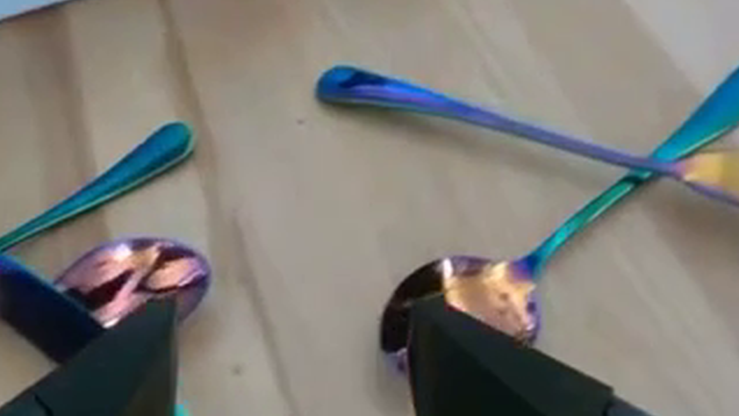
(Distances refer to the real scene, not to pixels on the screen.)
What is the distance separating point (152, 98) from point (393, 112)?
99 mm

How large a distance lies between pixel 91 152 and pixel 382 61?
125 millimetres

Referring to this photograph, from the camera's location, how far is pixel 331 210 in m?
0.280

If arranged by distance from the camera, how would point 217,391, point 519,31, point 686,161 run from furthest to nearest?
point 519,31 > point 686,161 > point 217,391

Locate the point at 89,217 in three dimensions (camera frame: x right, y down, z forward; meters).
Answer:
(-0.106, 0.004, 0.272)

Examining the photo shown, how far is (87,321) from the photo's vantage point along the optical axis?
0.233 meters

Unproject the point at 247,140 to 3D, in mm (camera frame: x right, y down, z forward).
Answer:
(-49, -27, 294)

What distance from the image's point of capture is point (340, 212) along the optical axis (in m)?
0.280

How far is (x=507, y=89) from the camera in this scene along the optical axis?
314 millimetres

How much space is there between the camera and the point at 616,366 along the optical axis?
25.6 centimetres

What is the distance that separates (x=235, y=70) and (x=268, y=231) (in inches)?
3.12

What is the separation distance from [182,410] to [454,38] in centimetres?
19.0

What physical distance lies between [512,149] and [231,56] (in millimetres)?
121

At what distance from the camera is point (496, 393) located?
3.28 inches

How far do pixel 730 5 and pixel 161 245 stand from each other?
256 millimetres

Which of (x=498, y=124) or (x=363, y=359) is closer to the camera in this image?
(x=363, y=359)

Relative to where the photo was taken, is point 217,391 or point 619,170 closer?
point 217,391

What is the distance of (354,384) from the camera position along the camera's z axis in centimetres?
24.7

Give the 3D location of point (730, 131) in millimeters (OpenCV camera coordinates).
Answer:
(131, -29, 307)

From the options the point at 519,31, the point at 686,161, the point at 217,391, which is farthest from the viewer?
the point at 519,31

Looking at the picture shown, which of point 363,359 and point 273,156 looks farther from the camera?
point 273,156

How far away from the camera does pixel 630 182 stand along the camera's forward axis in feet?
0.943

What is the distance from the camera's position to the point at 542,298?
0.877 feet
